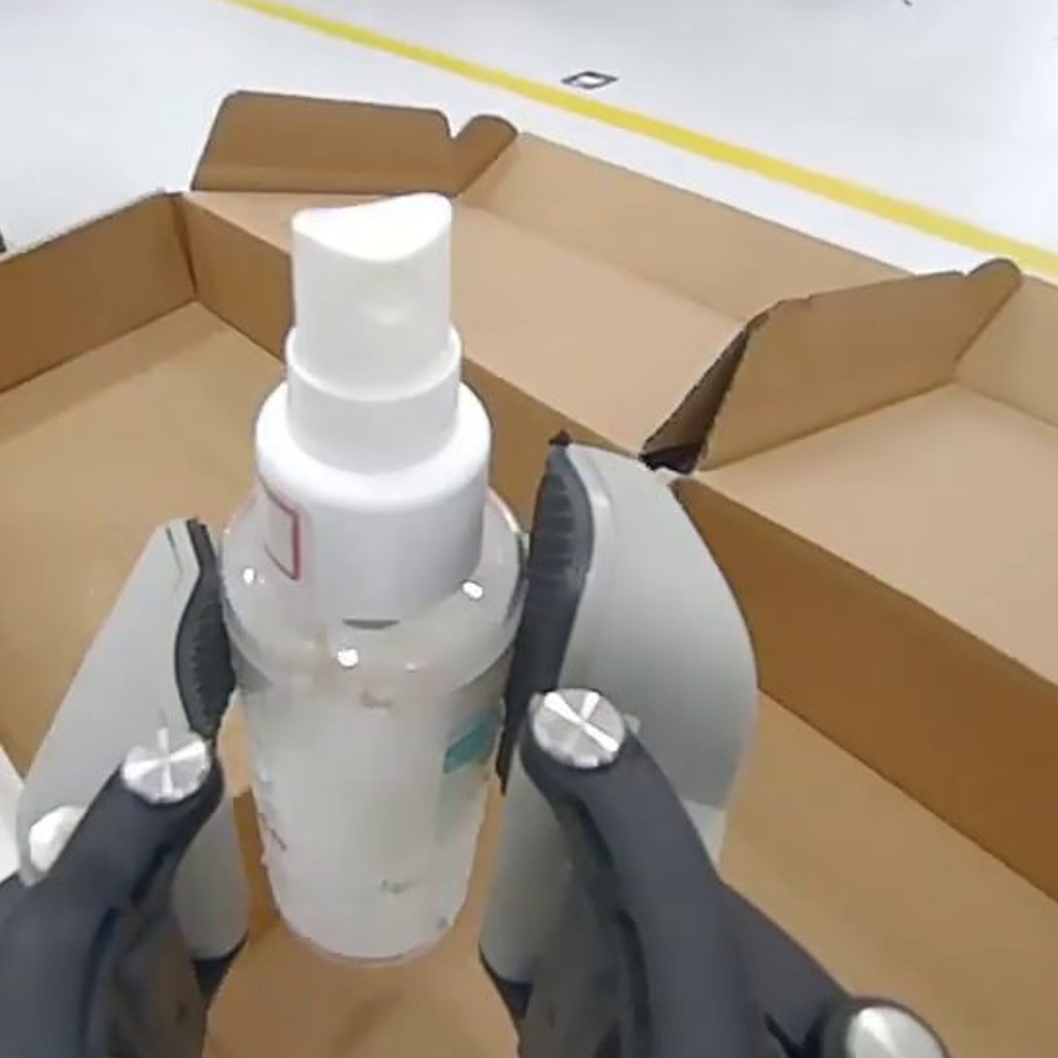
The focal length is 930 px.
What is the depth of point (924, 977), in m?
0.242
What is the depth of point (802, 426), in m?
0.325
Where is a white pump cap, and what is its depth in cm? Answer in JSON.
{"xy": [370, 446], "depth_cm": 9.3}
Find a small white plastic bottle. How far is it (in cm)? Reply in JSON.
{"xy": [370, 561], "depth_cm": 9.9}
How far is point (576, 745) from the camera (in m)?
0.087
